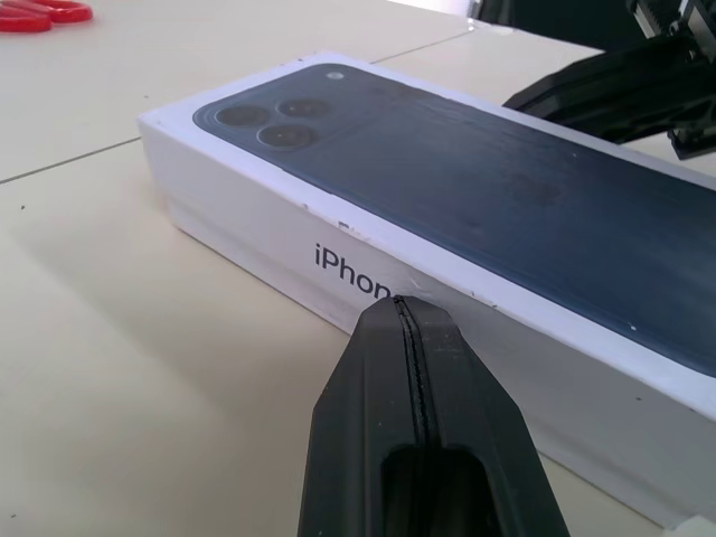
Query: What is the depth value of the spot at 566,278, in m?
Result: Somewhere near 0.093 m.
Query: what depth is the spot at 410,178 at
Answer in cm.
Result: Depth: 11.8 cm.
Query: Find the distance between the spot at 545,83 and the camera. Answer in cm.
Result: The camera is 16.2 cm from the spot at 545,83.
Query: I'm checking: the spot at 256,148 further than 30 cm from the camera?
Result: No
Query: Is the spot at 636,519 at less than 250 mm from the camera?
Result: Yes
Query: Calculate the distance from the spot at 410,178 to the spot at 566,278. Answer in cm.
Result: Straight line: 4.7 cm.
